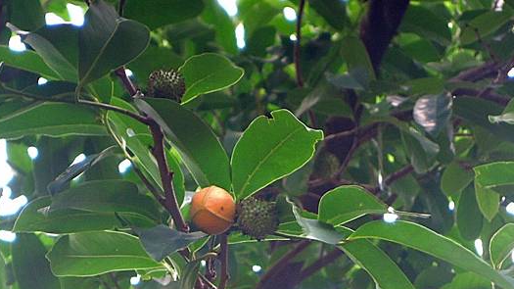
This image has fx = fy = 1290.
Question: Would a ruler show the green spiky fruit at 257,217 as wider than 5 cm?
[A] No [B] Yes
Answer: [A]

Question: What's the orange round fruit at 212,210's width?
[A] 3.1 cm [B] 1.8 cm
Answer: [A]

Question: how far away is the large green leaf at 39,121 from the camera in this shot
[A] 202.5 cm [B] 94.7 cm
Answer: [B]

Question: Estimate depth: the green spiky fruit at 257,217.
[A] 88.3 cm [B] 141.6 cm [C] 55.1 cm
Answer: [A]

